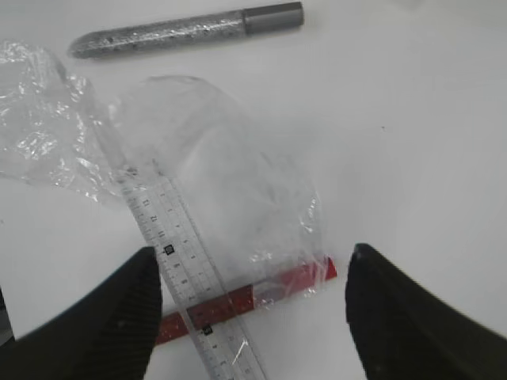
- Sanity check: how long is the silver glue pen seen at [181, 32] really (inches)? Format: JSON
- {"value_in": 5.4}
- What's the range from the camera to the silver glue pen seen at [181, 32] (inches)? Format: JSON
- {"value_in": 8.4}
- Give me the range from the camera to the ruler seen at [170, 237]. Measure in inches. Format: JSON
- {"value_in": 9.0}
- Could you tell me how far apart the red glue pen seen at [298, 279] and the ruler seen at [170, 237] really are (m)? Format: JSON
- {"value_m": 0.080}
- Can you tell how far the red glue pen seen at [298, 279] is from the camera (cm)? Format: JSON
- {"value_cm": 23.5}
